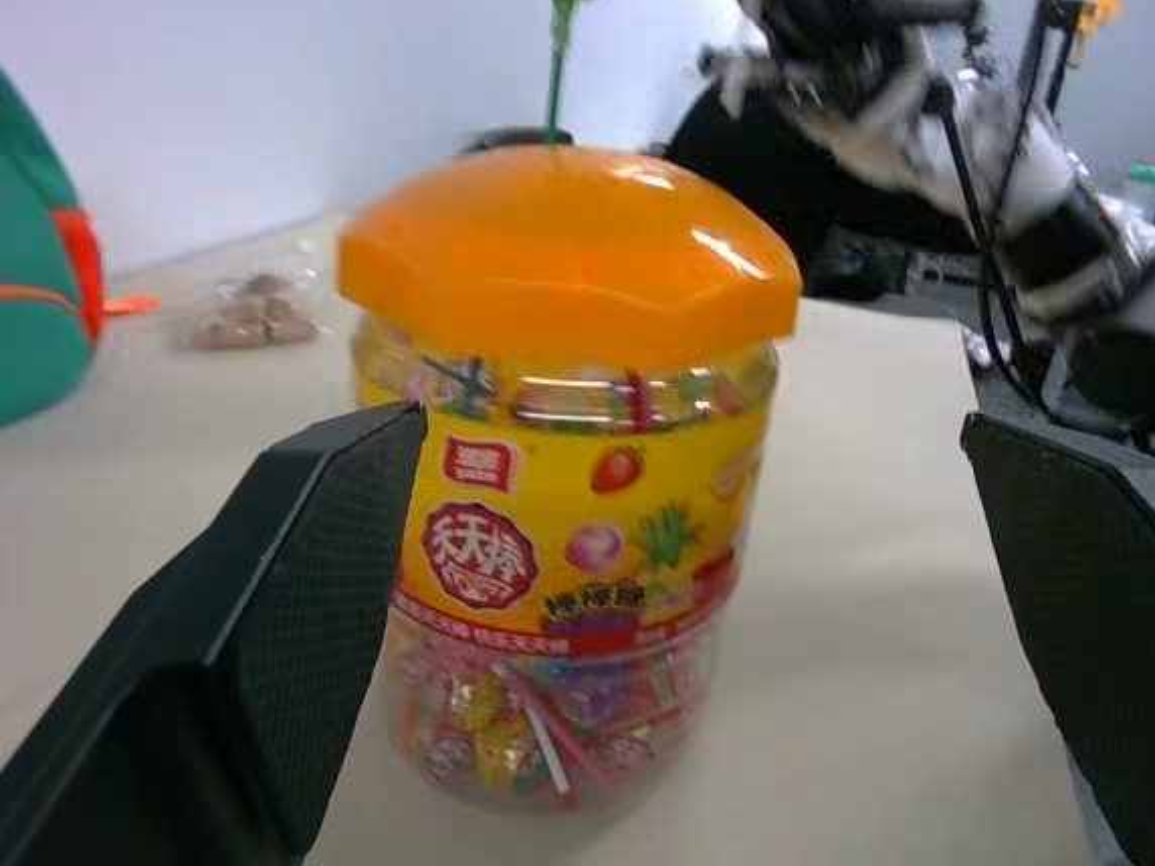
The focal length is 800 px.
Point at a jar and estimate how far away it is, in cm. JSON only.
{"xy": [580, 305], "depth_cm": 17.9}
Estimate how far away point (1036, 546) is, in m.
0.08
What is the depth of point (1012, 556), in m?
0.09
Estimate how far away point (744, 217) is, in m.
0.22
